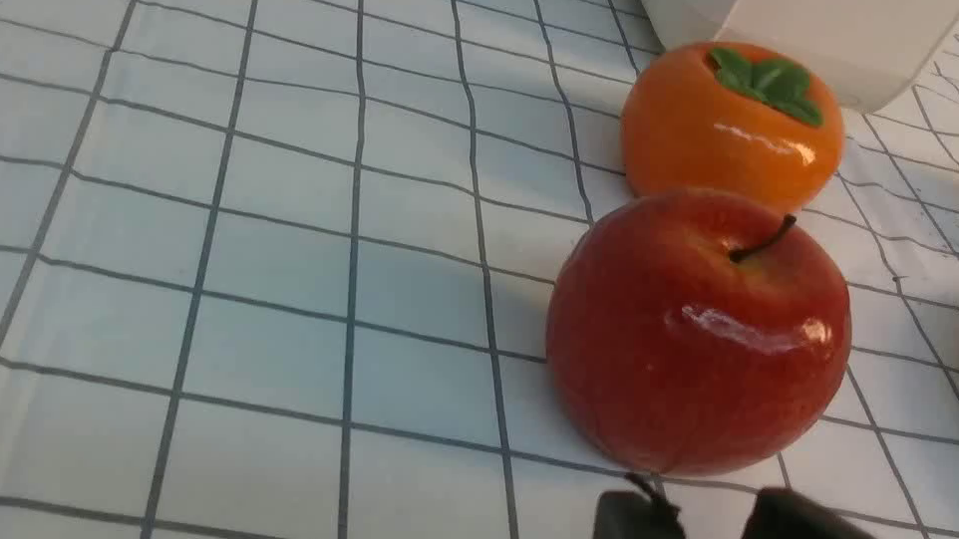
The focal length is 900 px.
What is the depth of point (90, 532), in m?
0.20
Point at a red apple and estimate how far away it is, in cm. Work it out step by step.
Location: (699, 319)
Edges: (698, 190), (698, 473)
Span in pixels = 473 − 190 = 283 px
True span ≈ 7.5 cm
Depth = focal length × true span ÷ span in pixels = 900 × 7.5 ÷ 283 = 23.9 cm
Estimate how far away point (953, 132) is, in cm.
50.2
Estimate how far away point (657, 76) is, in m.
0.34
